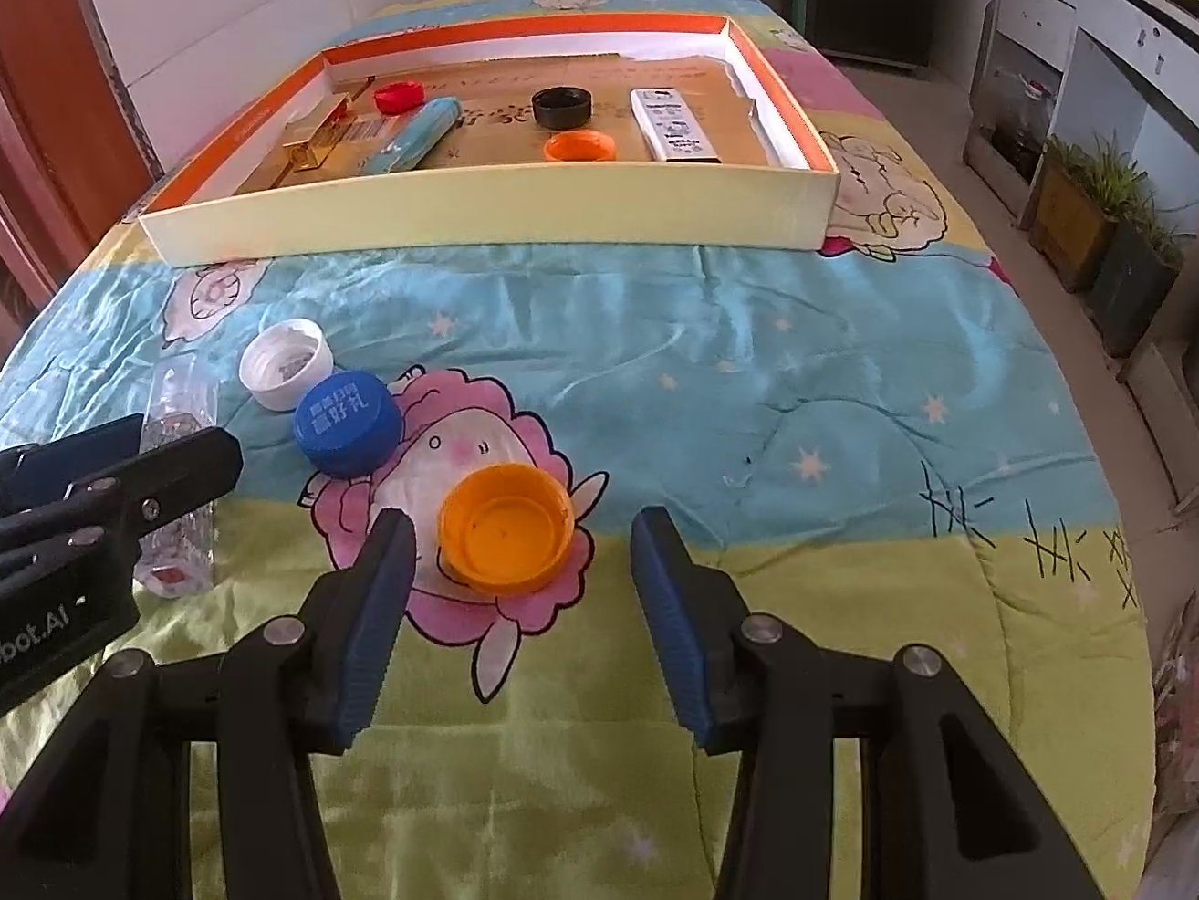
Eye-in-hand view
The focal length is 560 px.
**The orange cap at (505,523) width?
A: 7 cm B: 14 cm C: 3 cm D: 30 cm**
C: 3 cm

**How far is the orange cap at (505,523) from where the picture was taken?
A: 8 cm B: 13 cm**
B: 13 cm

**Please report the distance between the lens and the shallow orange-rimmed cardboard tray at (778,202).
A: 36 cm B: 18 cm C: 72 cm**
B: 18 cm

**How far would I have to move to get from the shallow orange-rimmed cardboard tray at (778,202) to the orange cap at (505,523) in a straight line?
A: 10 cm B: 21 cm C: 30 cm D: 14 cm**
D: 14 cm

